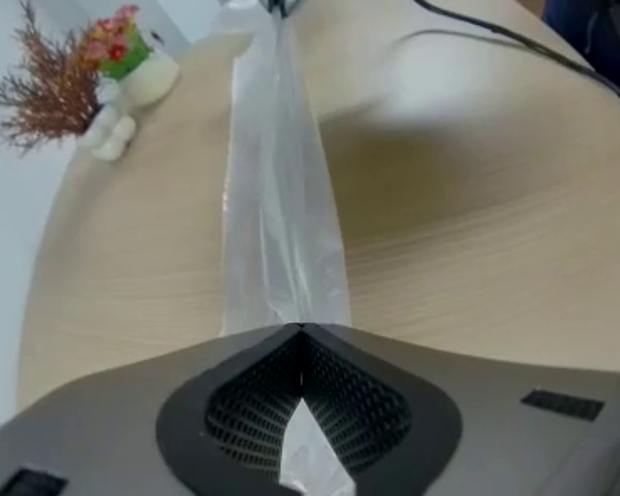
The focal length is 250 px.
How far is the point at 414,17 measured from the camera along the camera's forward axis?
24.0 cm

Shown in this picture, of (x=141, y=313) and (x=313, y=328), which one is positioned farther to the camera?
(x=141, y=313)

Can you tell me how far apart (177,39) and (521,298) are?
113.3cm

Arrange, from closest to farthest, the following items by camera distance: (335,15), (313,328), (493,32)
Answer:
(313,328) < (493,32) < (335,15)

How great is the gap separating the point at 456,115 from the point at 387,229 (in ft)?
0.416

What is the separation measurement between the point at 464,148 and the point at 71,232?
63.2 centimetres

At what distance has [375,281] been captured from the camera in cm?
18.3

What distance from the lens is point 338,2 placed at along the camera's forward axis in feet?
0.993

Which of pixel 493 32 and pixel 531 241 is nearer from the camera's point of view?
pixel 531 241

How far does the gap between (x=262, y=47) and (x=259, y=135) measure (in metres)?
0.204

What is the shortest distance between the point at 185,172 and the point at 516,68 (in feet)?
1.336

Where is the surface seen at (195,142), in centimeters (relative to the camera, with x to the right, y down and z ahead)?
(-15.9, -14.2, 31.0)

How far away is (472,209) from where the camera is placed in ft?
0.557

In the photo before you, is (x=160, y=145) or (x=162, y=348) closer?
(x=162, y=348)

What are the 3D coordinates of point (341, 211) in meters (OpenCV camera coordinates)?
(0.026, -0.030, 0.207)

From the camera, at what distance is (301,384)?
11.0 cm

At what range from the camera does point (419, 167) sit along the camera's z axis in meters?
0.192

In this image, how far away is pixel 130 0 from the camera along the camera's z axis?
48.3 centimetres

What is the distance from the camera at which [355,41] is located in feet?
0.856

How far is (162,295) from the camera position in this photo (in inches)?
10.00

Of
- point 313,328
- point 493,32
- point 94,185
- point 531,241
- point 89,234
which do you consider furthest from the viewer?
point 94,185

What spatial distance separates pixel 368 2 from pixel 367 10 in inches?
1.23

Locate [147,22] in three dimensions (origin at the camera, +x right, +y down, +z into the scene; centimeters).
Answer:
(-58.4, -76.5, 57.4)
